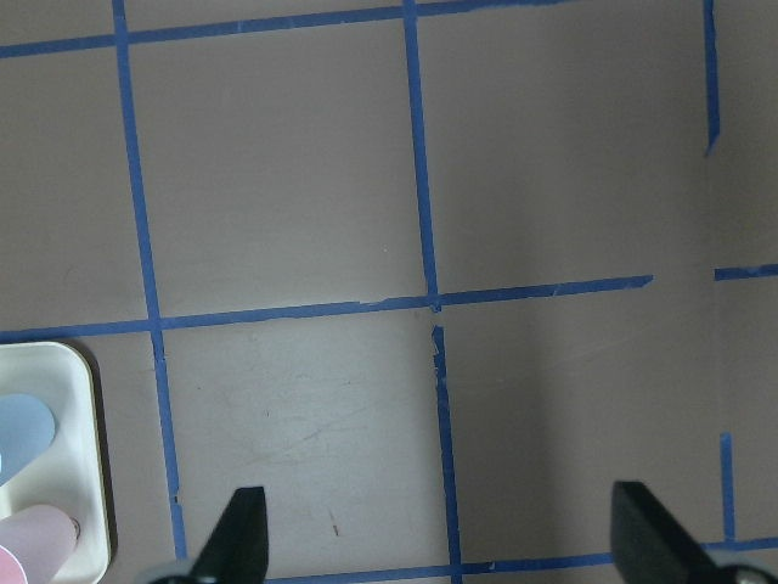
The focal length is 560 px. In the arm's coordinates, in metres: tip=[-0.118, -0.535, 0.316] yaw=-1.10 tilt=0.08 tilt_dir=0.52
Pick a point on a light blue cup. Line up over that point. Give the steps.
Light blue cup: at (26, 416)
Spot straight below the gripper: (411, 350)
Error right in the image ≈ -0.315 m
Error up in the image ≈ -0.045 m
Image right, in the arm's axes = (cos(yaw), sin(yaw)) = (cos(-1.10), sin(-1.10)) = (0.454, -0.891)
Image up, in the arm's axes = (-sin(yaw), cos(yaw)) = (0.891, 0.454)
Move = error right · image right + error up · image up = -0.315 · (0.454, -0.891) + (-0.045) · (0.891, 0.454) = (-0.183, 0.260) m
New position = tip + move = (-0.118, -0.535) + (-0.183, 0.260) = (-0.301, -0.275) m
Length of the move = √((-0.183)² + 0.260²) = 0.318 m
Lined up before the move (within 0.02 m)? 0.318 ≥ 0.02, so no
